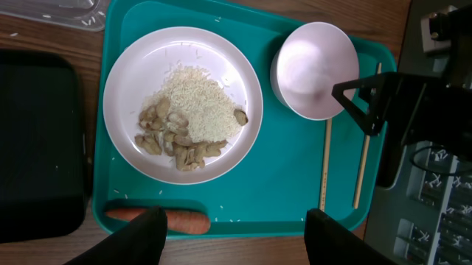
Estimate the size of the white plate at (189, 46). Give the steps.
Physical size ≈ 18.5 cm
Edges: (103, 105), (262, 105)
Size in pixels = 262 - 103 = 159 px
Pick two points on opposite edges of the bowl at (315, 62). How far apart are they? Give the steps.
Physical size ≈ 11.5 cm
Edges: (294, 111), (336, 27)
Size in pixels = √((336 - 294)² + (111 - 27)²) = 94 px
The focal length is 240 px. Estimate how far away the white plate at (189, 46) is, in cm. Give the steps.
Distance from the camera = focal length × physical size / size in pixels = 240 × 18.5 / 159 = 27.9 cm
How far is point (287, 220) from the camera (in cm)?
36.9
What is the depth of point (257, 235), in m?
0.345
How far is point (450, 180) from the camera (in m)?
0.316
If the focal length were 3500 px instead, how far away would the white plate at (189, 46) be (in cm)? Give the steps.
Distance from the camera = focal length × physical size / size in pixels = 3500 × 18.5 / 159 = 407.2 cm
